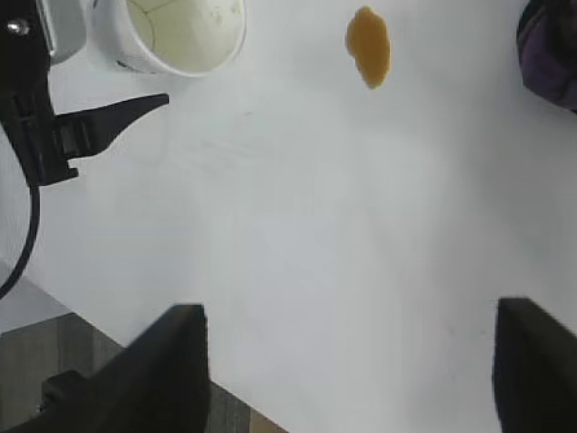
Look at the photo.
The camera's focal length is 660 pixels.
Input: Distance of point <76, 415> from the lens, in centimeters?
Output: Point <76, 415> sits about 8.6 centimeters away.
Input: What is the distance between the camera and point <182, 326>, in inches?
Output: It's about 4.3 inches away.
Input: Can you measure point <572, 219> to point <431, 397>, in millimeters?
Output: They're about 129 millimeters apart.
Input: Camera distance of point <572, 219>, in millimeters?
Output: About 304 millimeters from the camera.
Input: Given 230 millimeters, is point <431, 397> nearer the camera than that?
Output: No.
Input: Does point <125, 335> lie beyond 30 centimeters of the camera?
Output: Yes.
